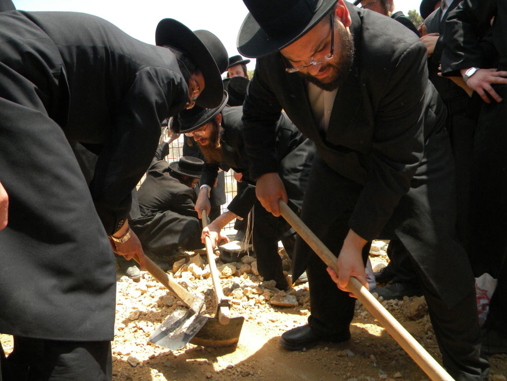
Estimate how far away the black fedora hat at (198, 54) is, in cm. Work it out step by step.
Opposite edges: (162, 19), (220, 103)
True span ≈ 35.7 cm
Span in the image = √((220 − 162)² + (103 − 19)²) = 102 px
Focal length ≈ 410 px
Depth = focal length × true span / span in the image = 410 × 35.7 / 102 = 143.5 cm
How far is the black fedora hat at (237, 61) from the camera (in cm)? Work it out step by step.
Opposite edges: (228, 64), (250, 59)
True span ≈ 22.9 cm
Span in the image = √((250 − 228)² + (64 − 59)²) = 23 px
Depth = focal length × true span / span in the image = 410 × 22.9 / 23 = 408.2 cm
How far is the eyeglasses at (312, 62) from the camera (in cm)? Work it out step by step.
Opposite edges: (285, 71), (334, 25)
True span ≈ 17.4 cm
Span in the image = √((334 − 285)² + (71 − 25)²) = 67 px
Depth = focal length × true span / span in the image = 410 × 17.4 / 67 = 106.5 cm
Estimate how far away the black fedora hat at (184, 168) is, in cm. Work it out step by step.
Opposite edges: (168, 164), (202, 171)
True span ≈ 25.6 cm
Span in the image = √((202 − 168)² + (171 − 164)²) = 35 px
Depth = focal length × true span / span in the image = 410 × 25.6 / 35 = 299.9 cm
